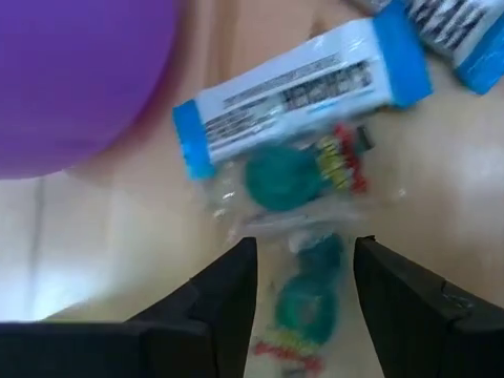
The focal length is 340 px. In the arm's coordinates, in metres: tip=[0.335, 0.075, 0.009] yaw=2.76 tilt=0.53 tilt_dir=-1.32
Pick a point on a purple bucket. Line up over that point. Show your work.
Purple bucket: pixel (49, 64)
Spot straight below the gripper: (318, 247)
Gap right in the picture ≈ -0.059 m
Gap up in the picture ≈ 0.052 m
Picture right, in the arm's axes = (cos(yaw), sin(yaw)) = (cos(2.76), sin(2.76)) = (-0.928, 0.372)
Picture up, in the arm's axes = (-sin(yaw), cos(yaw)) = (-0.372, -0.928)
Move = gap right × picture right + gap up × picture up = -0.059 × (-0.928, 0.372) + 0.052 × (-0.372, -0.928) = (0.035, -0.070) m
Goal = tip + move = (0.335, 0.075) + (0.035, -0.070) = (0.370, 0.005) m
Length of the move = √(0.035² + (-0.070)²) = 0.078 m
Lined up to begin with (within 0.02 m)? 0.078 ≥ 0.02, so no
